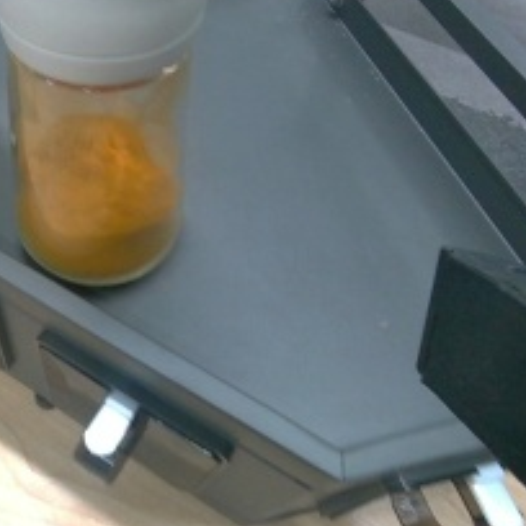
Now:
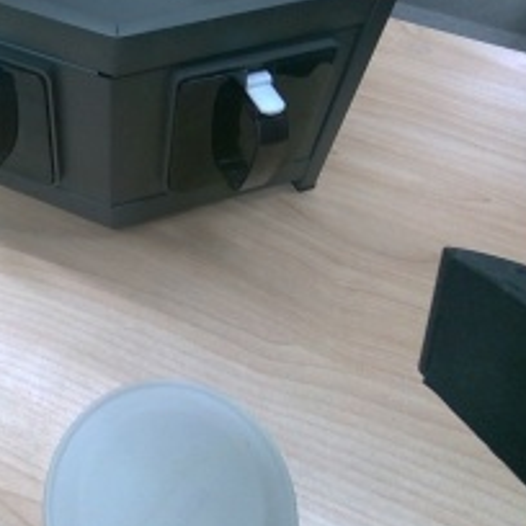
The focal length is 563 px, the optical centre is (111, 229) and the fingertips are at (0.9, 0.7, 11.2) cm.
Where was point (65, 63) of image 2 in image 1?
[245, 448]
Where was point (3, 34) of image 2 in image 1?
[167, 392]
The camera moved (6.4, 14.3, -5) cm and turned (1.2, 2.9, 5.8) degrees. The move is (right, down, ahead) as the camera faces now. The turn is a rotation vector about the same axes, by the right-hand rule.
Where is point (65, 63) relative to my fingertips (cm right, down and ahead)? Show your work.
Same point in image 1: (245, 448)
Lens distortion: small
With the camera's turn undone = (245, 448) rotated by (-1.2, -2.9, -5.8) degrees = (238, 446)
Disparity in y = 446 - 63 = 383 px
Pixels from centre = 446 - 229 = 217 px
Depth = (focal length * move down - pixels from centre * move ahead) / disparity = (563 * 14.3 - 217 * (-5)) / 383 = (8050.9 - (-1085)) / 383 = 9135.9 / 383 = 23.9 cm
Right of the camera = (x - centre x) * depth / focal length = (65 - 111) * 23.9 / 563 = -2.0 cm
Down from the camera = (y - centre y) * depth / focal length = (63 - 229) * 23.9 / 563 = -7.0 cm
Offset = (right, down, depth) - fingertips = (-2.0, -7.0, 23.9) - (0.9, 0.7, 11.2) = (-2.9, -7.7, 12.7) cm
Between the fingers? no
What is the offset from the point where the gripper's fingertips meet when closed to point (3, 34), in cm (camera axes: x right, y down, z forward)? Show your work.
Same point in image 1: (167, 392)
Lens distortion: small
With the camera's turn undone = (167, 392) rotated by (-1.2, -2.9, -5.8) degrees = (155, 399)
Disparity in y = 399 - 34 = 365 px
Pixels from centre = 399 - 229 = 170 px
Depth = (focal length * move down - pixels from centre * move ahead) / disparity = (563 * 14.3 - 170 * (-5)) / 365 = (8050.9 - (-850)) / 365 = 8900.9 / 365 = 24.4 cm
Right of the camera = (x - centre x) * depth / focal length = (3 - 111) * 24.4 / 563 = -4.7 cm
Down from the camera = (y - centre y) * depth / focal length = (34 - 229) * 24.4 / 563 = -8.5 cm
Offset = (right, down, depth) - fingertips = (-4.7, -8.5, 24.4) - (0.9, 0.7, 11.2) = (-5.6, -9.2, 13.2) cm
Between the fingers? no
